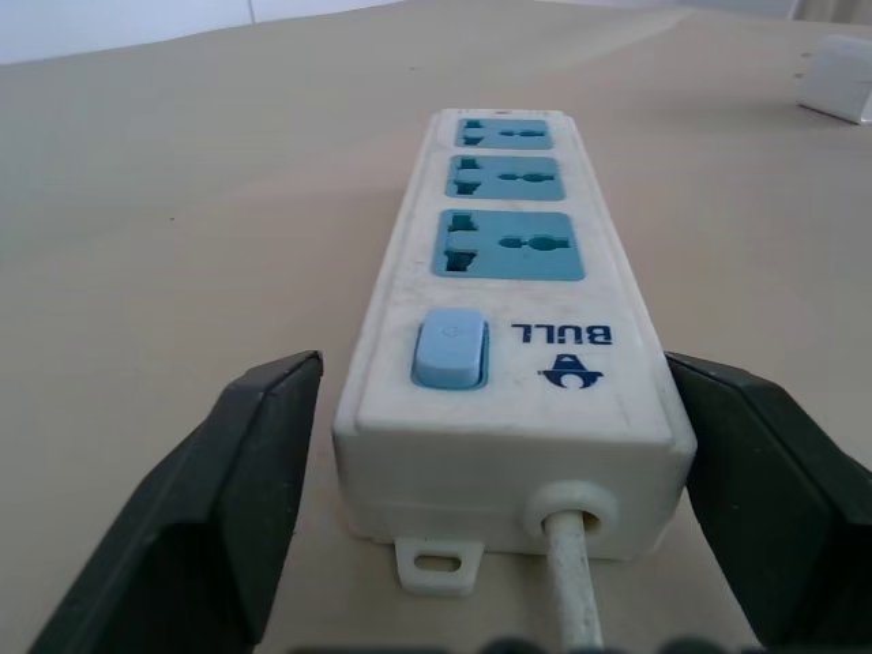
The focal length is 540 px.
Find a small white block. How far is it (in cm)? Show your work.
Position in the image: (838, 75)
Edge pixels: (834, 36), (834, 116)
Size in pixels = 116 - 36 = 80 px
Physical size: about 4.3 cm
Distance = focal length * physical size / size in pixels = 540 * 4.3 / 80 = 29.0 cm
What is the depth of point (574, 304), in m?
0.105
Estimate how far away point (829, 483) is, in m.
0.060
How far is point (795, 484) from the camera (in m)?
0.062
